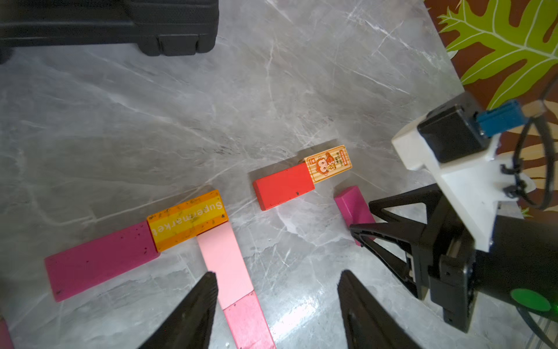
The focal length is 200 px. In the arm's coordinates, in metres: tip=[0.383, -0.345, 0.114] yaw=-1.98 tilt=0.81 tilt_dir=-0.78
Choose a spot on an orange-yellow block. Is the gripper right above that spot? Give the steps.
Orange-yellow block: pixel (189, 219)
Where the gripper would land: (242, 259)
Gap right in the image ≈ -0.047 m
Gap up in the image ≈ 0.032 m
Image right, in the arm's axes = (cos(yaw), sin(yaw)) = (cos(-1.98), sin(-1.98)) = (-0.398, -0.917)
Image up, in the arm's axes = (-sin(yaw), cos(yaw)) = (0.917, -0.398)
Move = gap right × image right + gap up × image up = -0.047 × (-0.398, -0.917) + 0.032 × (0.917, -0.398) = (0.048, 0.030) m
Goal = tip + move = (0.383, -0.345) + (0.048, 0.030) = (0.431, -0.315) m
Distance to move = √(0.048² + 0.030²) = 0.057 m
Lined up (within 0.02 m)? 0.057 ≥ 0.02, so no
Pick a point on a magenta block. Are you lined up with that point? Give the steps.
Magenta block: pixel (99, 261)
Where the gripper would land: (242, 259)
Gap right in the image ≈ -0.102 m
Gap up in the image ≈ 0.003 m
Image right, in the arm's axes = (cos(yaw), sin(yaw)) = (cos(-1.98), sin(-1.98)) = (-0.398, -0.917)
Image up, in the arm's axes = (-sin(yaw), cos(yaw)) = (0.917, -0.398)
Move = gap right × image right + gap up × image up = -0.102 × (-0.398, -0.917) + 0.003 × (0.917, -0.398) = (0.043, 0.092) m
Goal = tip + move = (0.383, -0.345) + (0.043, 0.092) = (0.426, -0.253) m
Distance to move = √(0.043² + 0.092²) = 0.102 m
Lined up (within 0.02 m)? 0.102 ≥ 0.02, so no
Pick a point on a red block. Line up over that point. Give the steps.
Red block: pixel (284, 185)
Where the gripper would land: (242, 259)
Gap right in the image ≈ 0.038 m
Gap up in the image ≈ 0.064 m
Image right, in the arm's axes = (cos(yaw), sin(yaw)) = (cos(-1.98), sin(-1.98)) = (-0.398, -0.917)
Image up, in the arm's axes = (-sin(yaw), cos(yaw)) = (0.917, -0.398)
Move = gap right × image right + gap up × image up = 0.038 × (-0.398, -0.917) + 0.064 × (0.917, -0.398) = (0.044, -0.060) m
Goal = tip + move = (0.383, -0.345) + (0.044, -0.060) = (0.427, -0.405) m
Distance to move = √(0.044² + (-0.060)²) = 0.074 m
Lined up before moving (within 0.02 m)? 0.074 ≥ 0.02, so no
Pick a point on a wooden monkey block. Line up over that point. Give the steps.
Wooden monkey block: pixel (329, 163)
Where the gripper would land: (242, 259)
Gap right in the image ≈ 0.094 m
Gap up in the image ≈ 0.092 m
Image right, in the arm's axes = (cos(yaw), sin(yaw)) = (cos(-1.98), sin(-1.98)) = (-0.398, -0.917)
Image up, in the arm's axes = (-sin(yaw), cos(yaw)) = (0.917, -0.398)
Move = gap right × image right + gap up × image up = 0.094 × (-0.398, -0.917) + 0.092 × (0.917, -0.398) = (0.047, -0.123) m
Goal = tip + move = (0.383, -0.345) + (0.047, -0.123) = (0.430, -0.468) m
Distance to move = √(0.047² + (-0.123)²) = 0.132 m
Lined up before moving (within 0.02 m)? 0.132 ≥ 0.02, so no
